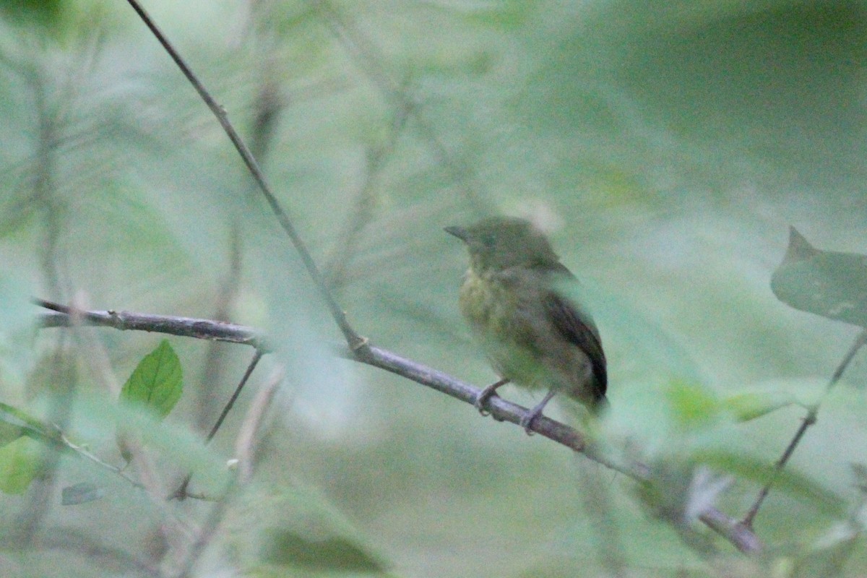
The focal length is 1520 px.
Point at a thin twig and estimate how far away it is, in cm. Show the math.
Pixel: (437, 383)
Endpoints: (42, 316), (754, 534)
Apparent size = sqrt((754 - 42)**2 + (534 - 316)**2) = 745 px
True size ~ 31.4 cm
Distance = focal length * true size / apparent size = 1520 * 31.4 / 745 = 64.1 cm
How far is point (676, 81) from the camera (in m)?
0.35
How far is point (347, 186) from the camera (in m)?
0.79
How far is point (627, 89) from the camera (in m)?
0.36
